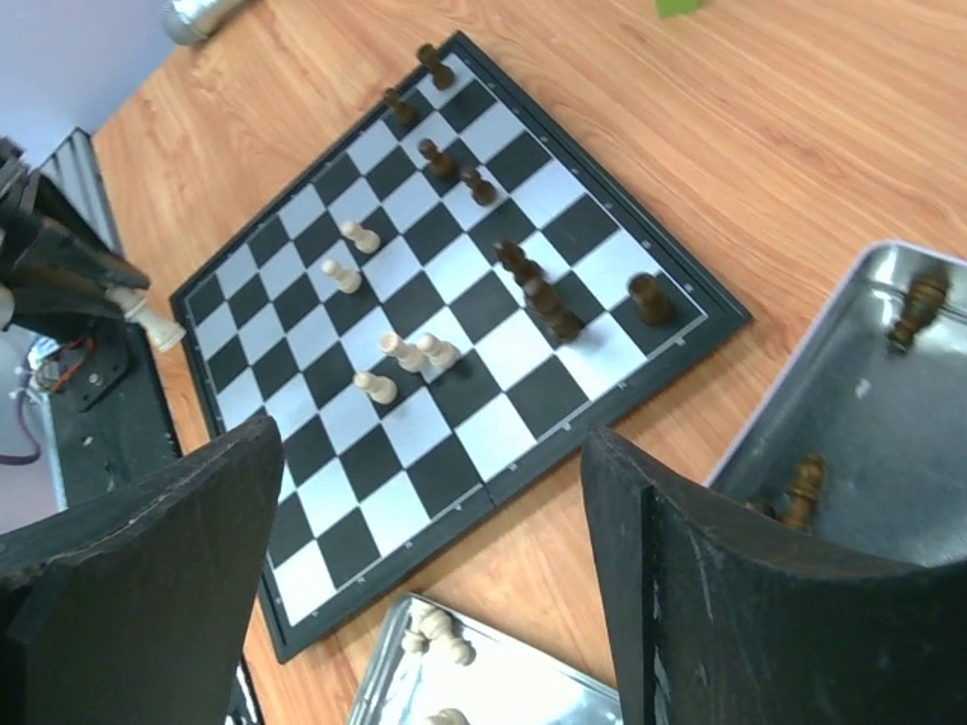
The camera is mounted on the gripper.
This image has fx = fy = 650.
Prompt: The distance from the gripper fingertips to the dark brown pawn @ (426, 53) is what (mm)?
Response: Approximately 373 millimetres.

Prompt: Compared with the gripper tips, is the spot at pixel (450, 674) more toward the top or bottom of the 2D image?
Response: The spot at pixel (450, 674) is closer to the bottom edge than the gripper tips.

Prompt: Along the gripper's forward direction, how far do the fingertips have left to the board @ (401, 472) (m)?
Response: Around 0.106 metres forward.

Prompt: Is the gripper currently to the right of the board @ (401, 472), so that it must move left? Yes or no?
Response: yes

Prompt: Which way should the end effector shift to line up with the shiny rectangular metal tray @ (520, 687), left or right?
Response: I'm going with right.

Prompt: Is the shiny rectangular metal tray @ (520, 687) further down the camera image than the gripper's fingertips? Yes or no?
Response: Yes.

